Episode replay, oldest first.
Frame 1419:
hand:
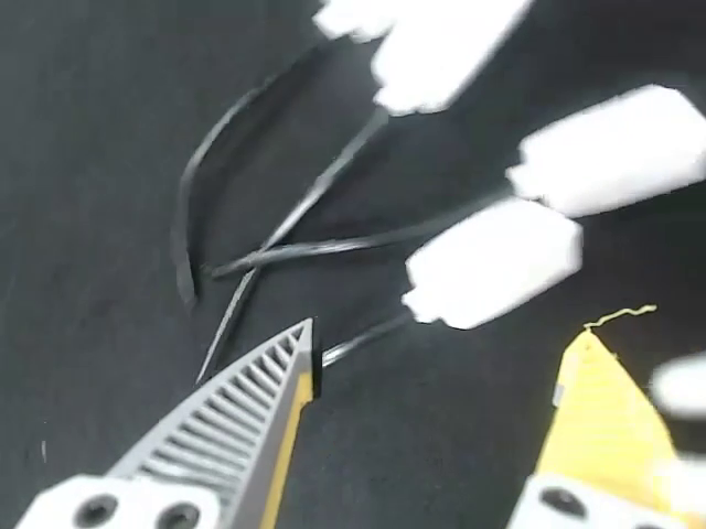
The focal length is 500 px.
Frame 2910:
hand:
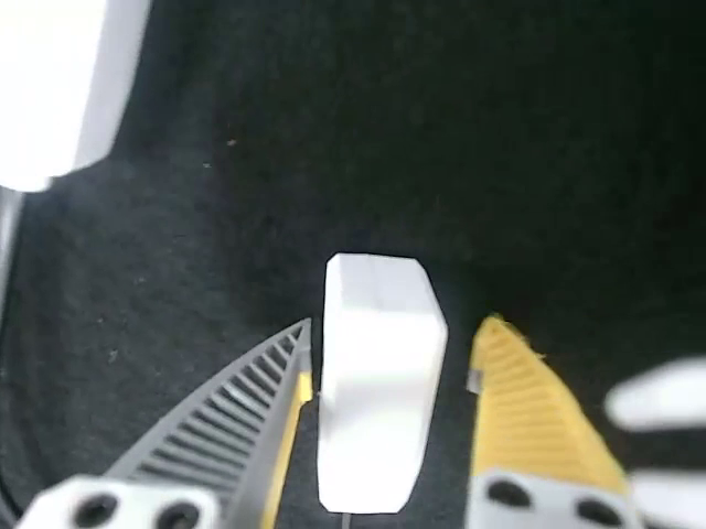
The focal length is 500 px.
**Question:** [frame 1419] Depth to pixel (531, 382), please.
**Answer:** 19.5 cm

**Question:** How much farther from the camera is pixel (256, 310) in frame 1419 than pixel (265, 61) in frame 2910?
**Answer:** 10.5 cm

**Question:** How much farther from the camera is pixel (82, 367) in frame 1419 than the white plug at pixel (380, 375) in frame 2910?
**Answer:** 11.7 cm

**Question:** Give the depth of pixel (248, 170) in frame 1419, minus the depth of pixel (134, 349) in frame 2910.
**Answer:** 7.6 cm

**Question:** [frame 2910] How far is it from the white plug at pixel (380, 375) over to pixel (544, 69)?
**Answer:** 7.5 cm

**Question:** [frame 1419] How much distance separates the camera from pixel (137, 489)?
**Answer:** 7.4 cm

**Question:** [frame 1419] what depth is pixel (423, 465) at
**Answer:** 20.2 cm

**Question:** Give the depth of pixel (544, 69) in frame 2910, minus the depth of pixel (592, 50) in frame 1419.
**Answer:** -8.2 cm

